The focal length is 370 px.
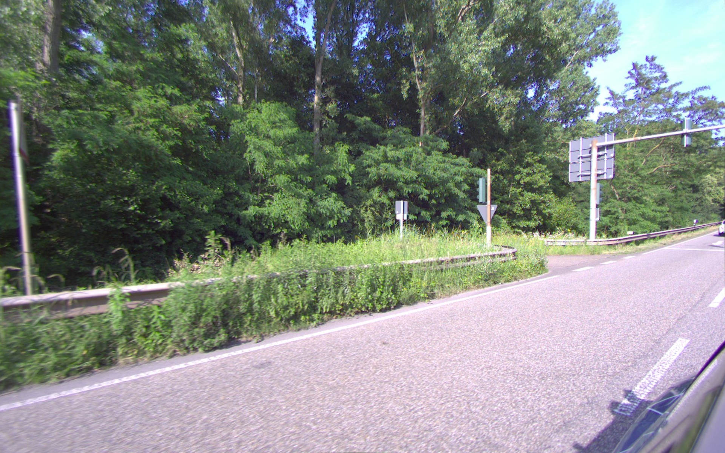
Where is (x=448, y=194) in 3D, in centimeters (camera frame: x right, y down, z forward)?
(684, -202, 2829)

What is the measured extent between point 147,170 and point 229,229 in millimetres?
4890

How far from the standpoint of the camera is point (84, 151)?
517 inches

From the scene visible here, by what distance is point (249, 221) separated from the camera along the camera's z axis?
69.1ft

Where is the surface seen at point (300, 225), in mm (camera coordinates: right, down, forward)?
(-3058, 167, 19900)

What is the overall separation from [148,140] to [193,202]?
9.02 feet

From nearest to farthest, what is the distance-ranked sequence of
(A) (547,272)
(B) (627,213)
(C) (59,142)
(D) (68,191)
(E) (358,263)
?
(E) (358,263)
(A) (547,272)
(D) (68,191)
(C) (59,142)
(B) (627,213)

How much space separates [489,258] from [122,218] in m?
12.2

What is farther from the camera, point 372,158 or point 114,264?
point 372,158

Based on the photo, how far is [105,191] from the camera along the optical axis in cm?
1437

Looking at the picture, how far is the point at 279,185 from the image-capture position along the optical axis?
19.6 metres

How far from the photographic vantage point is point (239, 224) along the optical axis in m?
20.3

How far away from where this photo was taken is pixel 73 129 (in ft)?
42.8

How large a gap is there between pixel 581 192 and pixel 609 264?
4134cm

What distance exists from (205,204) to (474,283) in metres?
11.4

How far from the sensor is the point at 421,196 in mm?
30732

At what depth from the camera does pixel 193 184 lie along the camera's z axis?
16247 millimetres

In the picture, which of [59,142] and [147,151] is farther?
[59,142]

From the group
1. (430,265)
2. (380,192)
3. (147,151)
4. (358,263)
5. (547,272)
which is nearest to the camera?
(358,263)

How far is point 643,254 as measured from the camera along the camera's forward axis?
55.7 feet

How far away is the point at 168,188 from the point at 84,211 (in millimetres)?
2957

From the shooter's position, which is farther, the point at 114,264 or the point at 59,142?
the point at 59,142

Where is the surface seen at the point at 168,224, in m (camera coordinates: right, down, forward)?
(-6.83, 0.06, 13.54)
